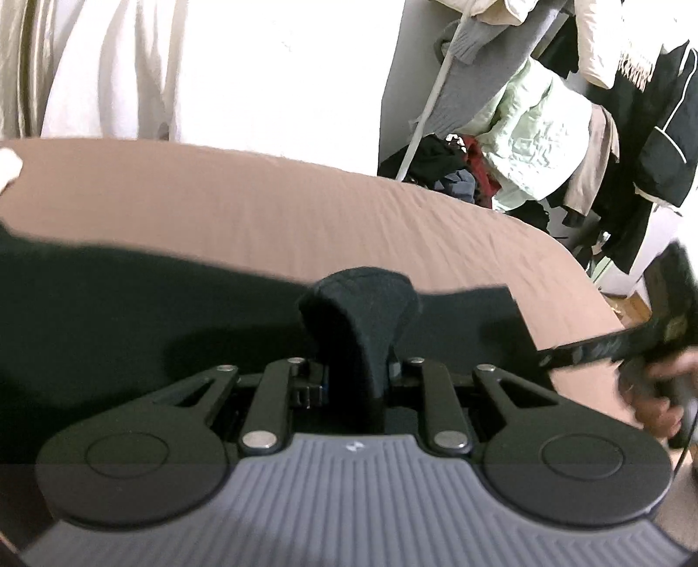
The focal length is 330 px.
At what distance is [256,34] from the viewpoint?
487mm

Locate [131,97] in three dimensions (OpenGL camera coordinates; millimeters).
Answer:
(-481, 413, -502)

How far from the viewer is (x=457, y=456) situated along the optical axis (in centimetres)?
6.1

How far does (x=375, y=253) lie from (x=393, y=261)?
23 millimetres

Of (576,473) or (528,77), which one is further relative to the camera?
(528,77)

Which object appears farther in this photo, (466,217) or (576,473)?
(466,217)

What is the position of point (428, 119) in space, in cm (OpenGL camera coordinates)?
(23.9, 53.0, -92.6)

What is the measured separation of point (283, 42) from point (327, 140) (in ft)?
0.821

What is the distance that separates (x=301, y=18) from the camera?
50.2 centimetres

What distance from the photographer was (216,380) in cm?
9.0

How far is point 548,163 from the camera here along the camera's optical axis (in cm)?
96.9

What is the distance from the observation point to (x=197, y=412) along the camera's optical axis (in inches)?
2.81

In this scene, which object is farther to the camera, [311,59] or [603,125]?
[603,125]

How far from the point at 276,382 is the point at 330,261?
0.256 m

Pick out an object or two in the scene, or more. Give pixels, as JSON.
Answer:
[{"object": "brown-sheeted bed", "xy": [306, 218]}, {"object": "black garment", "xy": [109, 305]}]

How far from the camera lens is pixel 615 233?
4.107 feet

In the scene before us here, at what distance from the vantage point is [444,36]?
0.798 meters

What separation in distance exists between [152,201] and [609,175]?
1.581 metres
